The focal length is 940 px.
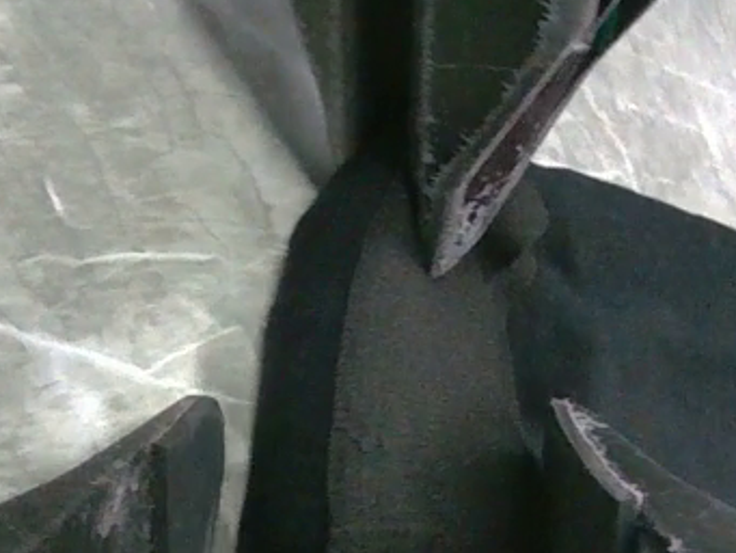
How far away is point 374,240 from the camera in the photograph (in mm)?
156

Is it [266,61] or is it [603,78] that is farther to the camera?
[603,78]

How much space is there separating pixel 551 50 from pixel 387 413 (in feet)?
0.215

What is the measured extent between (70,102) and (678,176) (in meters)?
0.162

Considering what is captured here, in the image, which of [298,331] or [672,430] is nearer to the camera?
[298,331]

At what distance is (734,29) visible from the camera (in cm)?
28.0

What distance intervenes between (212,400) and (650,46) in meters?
0.167

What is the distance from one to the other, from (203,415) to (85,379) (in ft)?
0.062

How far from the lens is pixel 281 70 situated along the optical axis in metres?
0.179

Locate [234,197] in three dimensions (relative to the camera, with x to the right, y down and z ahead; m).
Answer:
(-0.023, -0.014, 0.168)

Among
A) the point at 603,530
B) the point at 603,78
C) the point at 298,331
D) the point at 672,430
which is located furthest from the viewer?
the point at 603,78

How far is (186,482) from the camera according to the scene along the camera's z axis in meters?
0.130

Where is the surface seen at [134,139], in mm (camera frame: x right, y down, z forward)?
(-38, -23, 159)

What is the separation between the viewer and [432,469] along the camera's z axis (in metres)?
0.151

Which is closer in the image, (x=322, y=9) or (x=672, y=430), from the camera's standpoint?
(x=322, y=9)

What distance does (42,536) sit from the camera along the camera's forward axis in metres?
0.092

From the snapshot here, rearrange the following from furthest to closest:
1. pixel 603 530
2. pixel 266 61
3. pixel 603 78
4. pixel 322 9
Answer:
pixel 603 78
pixel 266 61
pixel 322 9
pixel 603 530

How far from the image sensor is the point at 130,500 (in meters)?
0.106

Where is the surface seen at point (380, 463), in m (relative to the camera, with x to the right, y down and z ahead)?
(0.002, 0.029, 0.146)

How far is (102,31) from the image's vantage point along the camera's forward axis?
0.159 metres

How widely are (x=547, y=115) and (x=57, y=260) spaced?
0.080 m

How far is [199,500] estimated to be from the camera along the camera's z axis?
0.138 meters
